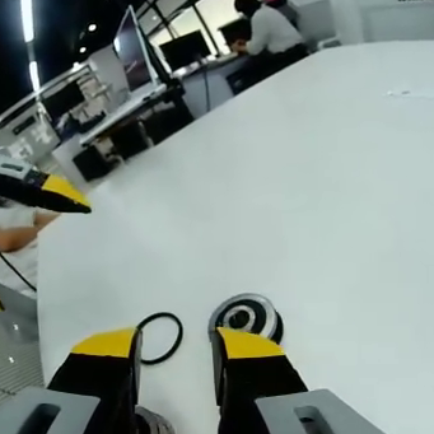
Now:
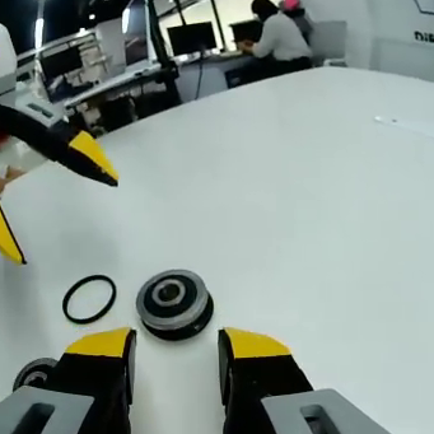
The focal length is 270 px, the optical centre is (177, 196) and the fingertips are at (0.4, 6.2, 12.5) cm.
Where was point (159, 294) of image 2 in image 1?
[230, 322]
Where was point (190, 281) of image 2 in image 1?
[258, 305]
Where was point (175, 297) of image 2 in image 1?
[245, 323]
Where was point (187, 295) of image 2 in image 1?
[257, 320]
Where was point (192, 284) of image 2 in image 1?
[261, 307]
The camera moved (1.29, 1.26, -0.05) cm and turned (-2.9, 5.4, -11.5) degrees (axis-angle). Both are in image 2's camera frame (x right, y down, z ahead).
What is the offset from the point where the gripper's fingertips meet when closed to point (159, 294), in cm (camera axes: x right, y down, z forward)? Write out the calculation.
Same point in image 1: (230, 322)
Lens distortion: too large to triangulate
Estimated depth ≈ 14.7 cm
Right of the camera ≈ -1.0 cm
Down from the camera ≈ 5.6 cm
Offset = (right, down, depth) - fingertips = (-1.0, 5.6, 14.7) - (0.4, 6.2, 12.5) = (-1.4, -0.6, 2.2) cm
Between the fingers? no
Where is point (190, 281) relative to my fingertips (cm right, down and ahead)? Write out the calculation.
Same point in image 1: (258, 305)
Lens distortion: too large to triangulate
Estimated depth ≈ 15.1 cm
Right of the camera = (x - centre x) · depth / focal length = (190 - 177) · 15.1 / 270 = 0.7 cm
Down from the camera = (y - centre y) · depth / focal length = (281 - 196) · 15.1 / 270 = 4.8 cm
Offset = (right, down, depth) - fingertips = (0.7, 4.8, 15.1) - (0.4, 6.2, 12.5) = (0.3, -1.4, 2.6) cm
Between the fingers? no
